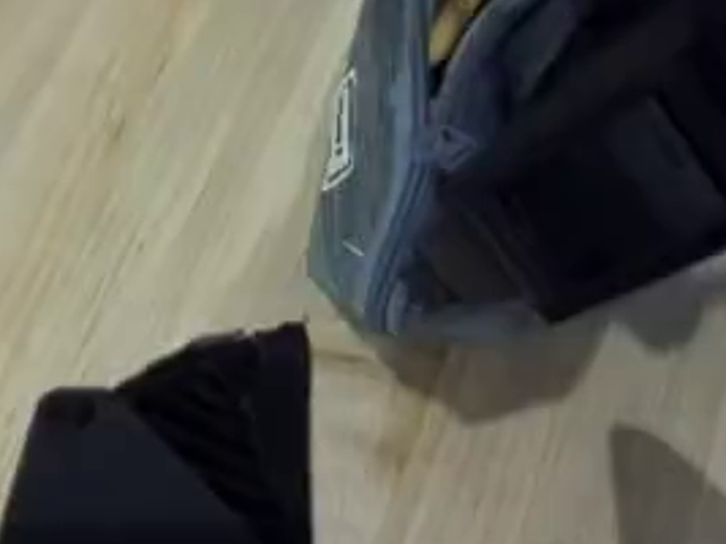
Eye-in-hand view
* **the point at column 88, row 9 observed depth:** 39.2 cm.
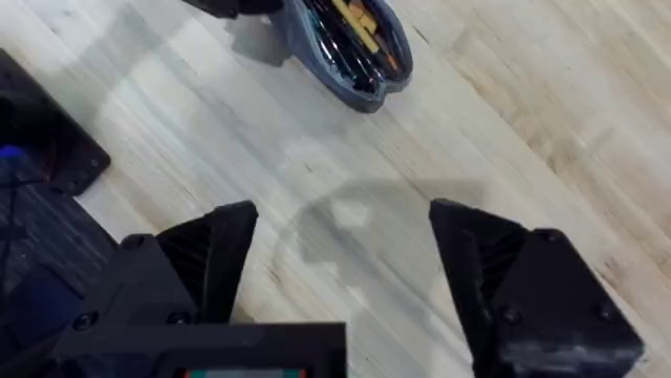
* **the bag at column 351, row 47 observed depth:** 42.9 cm.
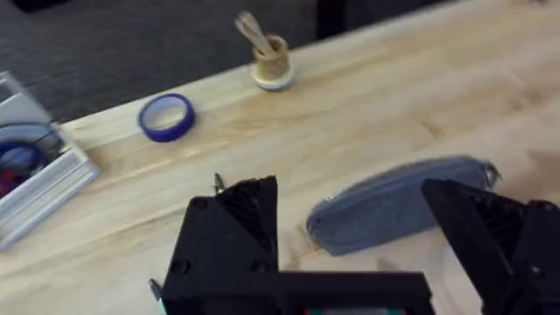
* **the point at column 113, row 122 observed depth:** 60.7 cm.
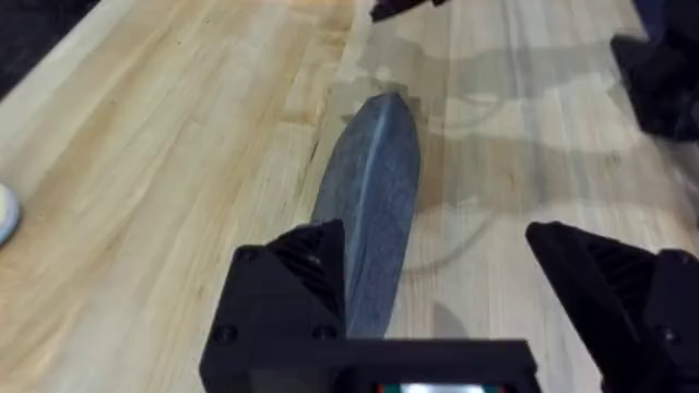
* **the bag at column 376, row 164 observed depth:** 29.6 cm.
